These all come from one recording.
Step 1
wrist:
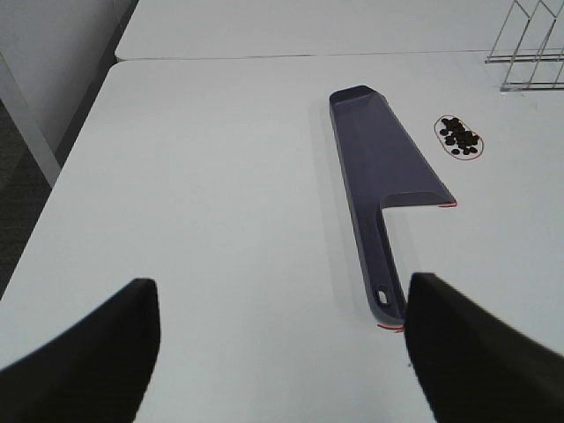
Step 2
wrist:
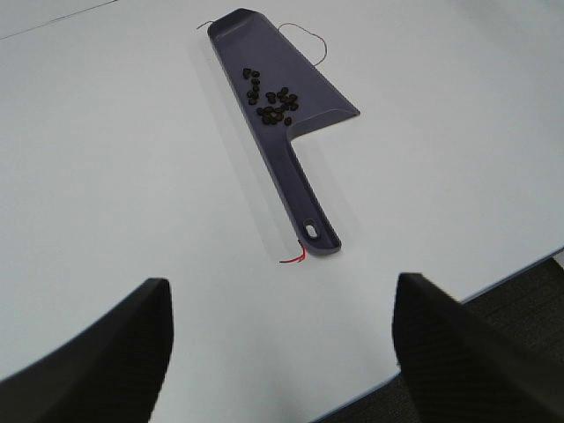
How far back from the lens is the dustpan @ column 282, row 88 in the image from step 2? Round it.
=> 47 cm.
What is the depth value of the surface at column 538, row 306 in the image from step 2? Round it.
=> 103 cm.
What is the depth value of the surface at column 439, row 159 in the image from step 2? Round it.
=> 41 cm.
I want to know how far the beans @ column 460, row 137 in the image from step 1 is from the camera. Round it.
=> 53 cm.
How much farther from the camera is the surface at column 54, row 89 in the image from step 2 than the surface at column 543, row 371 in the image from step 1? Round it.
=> 43 cm.
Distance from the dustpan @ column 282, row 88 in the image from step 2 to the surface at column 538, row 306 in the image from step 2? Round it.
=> 90 cm.
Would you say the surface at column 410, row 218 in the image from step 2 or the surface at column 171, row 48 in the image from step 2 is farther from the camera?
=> The surface at column 171, row 48 in the image from step 2.
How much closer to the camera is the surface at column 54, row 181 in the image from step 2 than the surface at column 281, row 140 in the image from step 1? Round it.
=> 10 cm.
